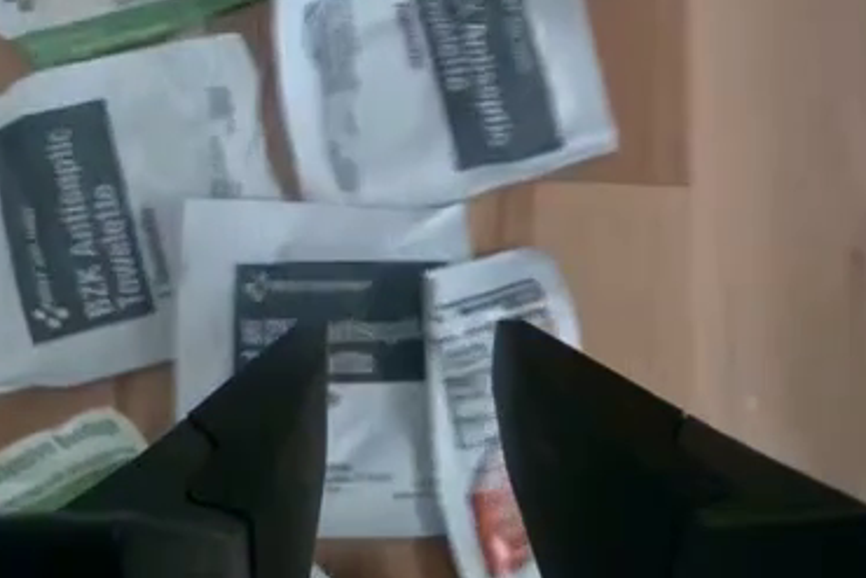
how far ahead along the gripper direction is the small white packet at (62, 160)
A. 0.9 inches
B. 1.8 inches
A.
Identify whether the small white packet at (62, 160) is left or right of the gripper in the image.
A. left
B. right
A.
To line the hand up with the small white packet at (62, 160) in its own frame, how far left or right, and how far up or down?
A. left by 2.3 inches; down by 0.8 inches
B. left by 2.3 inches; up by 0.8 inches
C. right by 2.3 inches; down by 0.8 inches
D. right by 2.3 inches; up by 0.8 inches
B.
